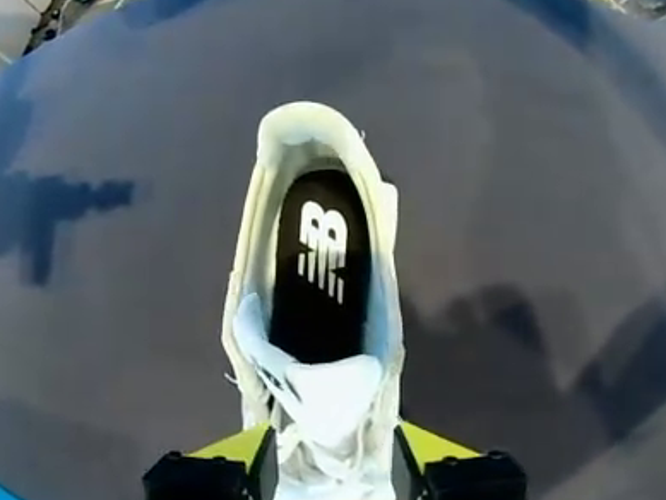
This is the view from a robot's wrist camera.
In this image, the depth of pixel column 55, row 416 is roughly 10 inches.
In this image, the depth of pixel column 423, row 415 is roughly 9 inches.
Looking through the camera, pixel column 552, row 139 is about 10 inches away.
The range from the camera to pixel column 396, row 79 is 11 inches.
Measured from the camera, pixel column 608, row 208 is 10 inches away.
